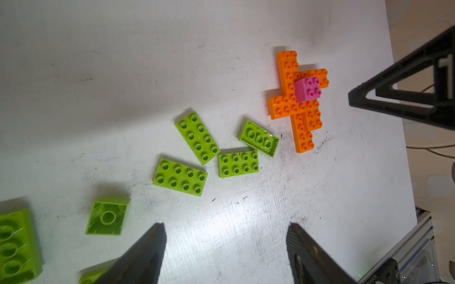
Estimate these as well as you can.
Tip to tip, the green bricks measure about 6.2 centimetres.
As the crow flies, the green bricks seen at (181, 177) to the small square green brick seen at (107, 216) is 8.2 centimetres.
